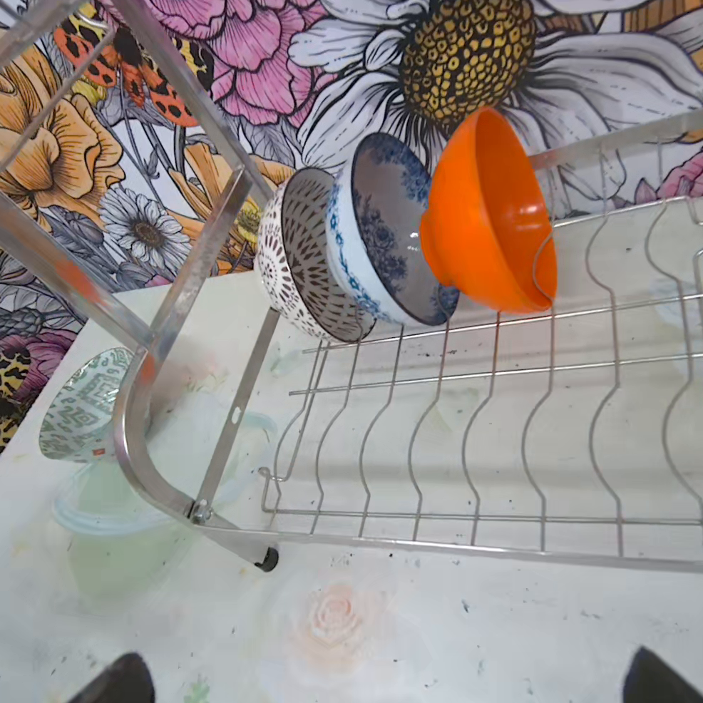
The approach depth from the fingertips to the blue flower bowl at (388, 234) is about 311 mm.
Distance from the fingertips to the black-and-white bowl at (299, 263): 258 mm.
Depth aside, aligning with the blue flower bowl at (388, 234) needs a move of 7 mm right and 33 mm up.
